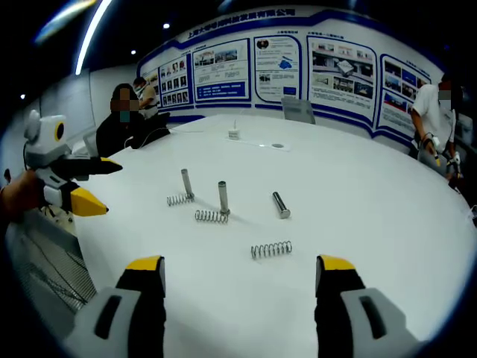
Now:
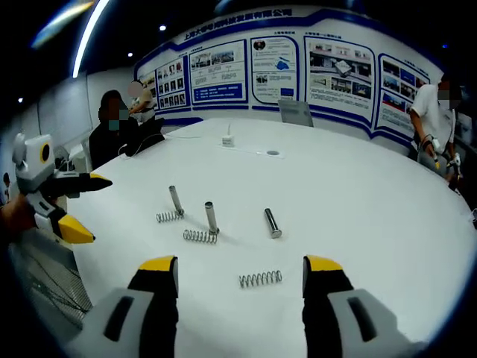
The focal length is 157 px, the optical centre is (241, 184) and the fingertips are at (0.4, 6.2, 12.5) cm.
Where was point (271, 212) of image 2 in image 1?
[279, 195]
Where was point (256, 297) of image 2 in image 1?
[267, 268]
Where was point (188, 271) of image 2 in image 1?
[198, 250]
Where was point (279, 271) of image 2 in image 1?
[290, 241]
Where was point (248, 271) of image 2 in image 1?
[260, 243]
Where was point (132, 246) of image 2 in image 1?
[141, 228]
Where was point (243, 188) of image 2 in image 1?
[251, 175]
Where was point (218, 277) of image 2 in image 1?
[229, 252]
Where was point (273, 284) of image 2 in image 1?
[284, 255]
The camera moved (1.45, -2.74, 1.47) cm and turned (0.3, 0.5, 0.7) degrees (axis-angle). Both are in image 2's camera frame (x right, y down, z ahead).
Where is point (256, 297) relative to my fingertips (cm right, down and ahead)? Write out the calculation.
Same point in image 1: (267, 268)
Lens distortion: too large to triangulate
Depth by eye ≈ 14.9 cm
Right of the camera ≈ 1.7 cm
Down from the camera ≈ 13.2 cm
Offset = (right, down, depth) - fingertips = (1.7, 13.2, 14.9) - (0.4, 6.2, 12.5) = (1.3, 7.0, 2.4) cm
Would closing now pinch that exact spot? no
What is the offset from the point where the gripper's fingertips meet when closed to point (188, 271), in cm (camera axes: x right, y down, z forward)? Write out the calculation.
Same point in image 1: (198, 250)
Lens distortion: too large to triangulate
Depth by eye ≈ 17.8 cm
Right of the camera ≈ -7.0 cm
Down from the camera ≈ 11.7 cm
Offset = (right, down, depth) - fingertips = (-7.0, 11.7, 17.8) - (0.4, 6.2, 12.5) = (-7.4, 5.5, 5.3) cm
Would closing now pinch that exact spot? no
